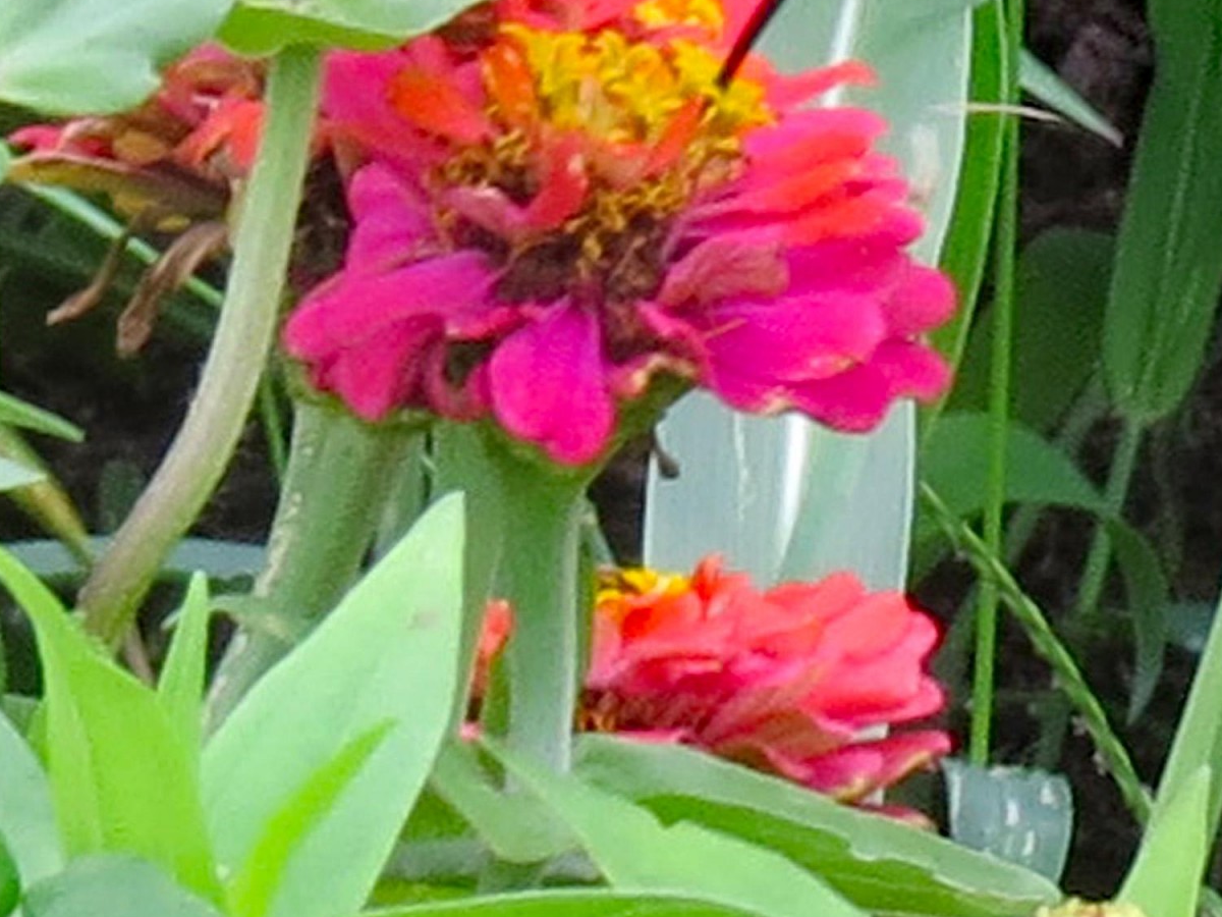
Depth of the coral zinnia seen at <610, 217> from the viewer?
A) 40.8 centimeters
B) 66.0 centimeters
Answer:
A) 40.8 centimeters
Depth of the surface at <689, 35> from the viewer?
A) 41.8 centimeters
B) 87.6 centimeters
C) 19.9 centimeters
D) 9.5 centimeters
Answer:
A) 41.8 centimeters
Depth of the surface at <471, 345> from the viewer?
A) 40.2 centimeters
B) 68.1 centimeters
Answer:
A) 40.2 centimeters
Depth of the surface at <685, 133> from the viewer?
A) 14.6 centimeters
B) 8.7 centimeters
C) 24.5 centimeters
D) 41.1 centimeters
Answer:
D) 41.1 centimeters
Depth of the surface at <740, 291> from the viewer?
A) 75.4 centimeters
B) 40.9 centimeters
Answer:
B) 40.9 centimeters
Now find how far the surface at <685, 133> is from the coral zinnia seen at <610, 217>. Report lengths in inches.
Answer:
0.3 inches.
